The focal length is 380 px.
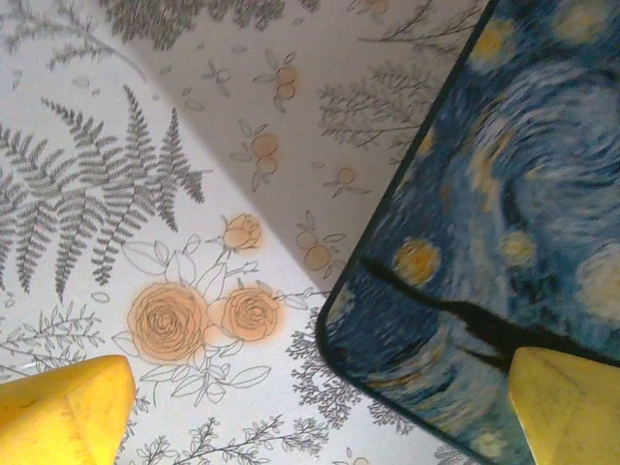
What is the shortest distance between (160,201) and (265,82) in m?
0.080

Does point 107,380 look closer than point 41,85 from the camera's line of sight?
Yes

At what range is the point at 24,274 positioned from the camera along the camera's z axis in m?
0.189

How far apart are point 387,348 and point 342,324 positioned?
1.5 centimetres

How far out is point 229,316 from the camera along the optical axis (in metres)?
0.186

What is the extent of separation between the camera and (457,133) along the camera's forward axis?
0.364 ft

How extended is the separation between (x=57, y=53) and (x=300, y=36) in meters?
0.126

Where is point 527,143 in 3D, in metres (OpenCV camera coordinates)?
(0.062, -0.026, 0.108)

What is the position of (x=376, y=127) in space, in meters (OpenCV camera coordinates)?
(0.031, -0.052, 0.187)

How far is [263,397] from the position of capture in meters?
0.184

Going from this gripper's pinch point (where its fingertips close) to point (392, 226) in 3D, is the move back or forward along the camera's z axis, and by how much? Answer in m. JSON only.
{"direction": "forward", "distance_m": 0.017}

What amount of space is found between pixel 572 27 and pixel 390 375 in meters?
0.115

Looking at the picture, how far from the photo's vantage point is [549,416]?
0.259 ft

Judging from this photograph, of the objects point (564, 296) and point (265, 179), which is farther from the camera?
point (265, 179)

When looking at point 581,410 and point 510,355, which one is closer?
point 581,410

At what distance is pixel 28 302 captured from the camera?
188mm

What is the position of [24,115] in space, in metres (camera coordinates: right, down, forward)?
(-0.148, -0.060, 0.192)

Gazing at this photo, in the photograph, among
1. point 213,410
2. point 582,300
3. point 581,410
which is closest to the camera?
point 581,410

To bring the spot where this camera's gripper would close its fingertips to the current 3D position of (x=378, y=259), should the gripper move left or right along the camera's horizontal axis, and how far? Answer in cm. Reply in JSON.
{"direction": "right", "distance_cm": 1.7}

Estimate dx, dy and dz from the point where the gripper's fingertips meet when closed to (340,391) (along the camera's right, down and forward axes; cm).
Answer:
(1.1, 4.3, 8.9)

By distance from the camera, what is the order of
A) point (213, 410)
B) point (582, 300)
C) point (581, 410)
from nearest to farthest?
point (581, 410)
point (582, 300)
point (213, 410)

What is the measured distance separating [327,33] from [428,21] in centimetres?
5.1

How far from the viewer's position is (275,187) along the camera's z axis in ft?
0.615

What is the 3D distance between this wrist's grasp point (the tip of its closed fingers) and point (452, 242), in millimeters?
52

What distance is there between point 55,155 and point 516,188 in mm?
209

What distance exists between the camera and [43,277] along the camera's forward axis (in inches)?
7.43

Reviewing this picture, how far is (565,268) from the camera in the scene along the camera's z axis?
10.4 cm
